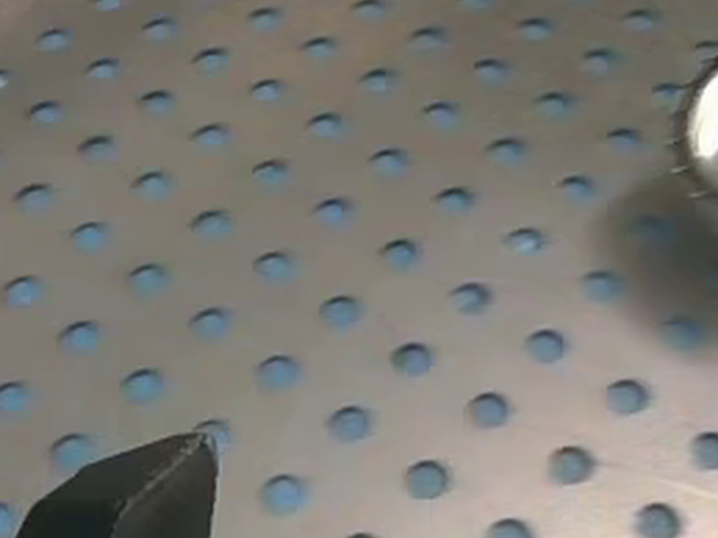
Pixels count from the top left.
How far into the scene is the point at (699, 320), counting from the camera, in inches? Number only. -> 7
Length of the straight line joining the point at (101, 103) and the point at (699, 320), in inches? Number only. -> 5
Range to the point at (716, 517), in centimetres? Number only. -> 15
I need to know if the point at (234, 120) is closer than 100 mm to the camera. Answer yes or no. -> No
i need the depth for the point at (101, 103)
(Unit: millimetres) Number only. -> 208
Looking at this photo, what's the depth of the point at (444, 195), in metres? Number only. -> 0.19
